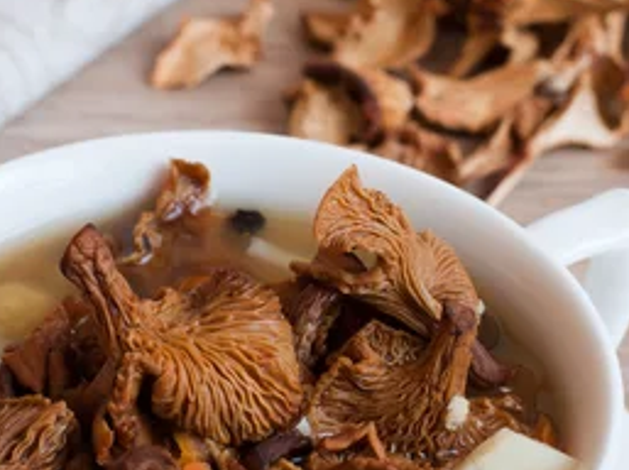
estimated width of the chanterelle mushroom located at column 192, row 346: 3.0 centimeters
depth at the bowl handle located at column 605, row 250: 47.6 centimeters
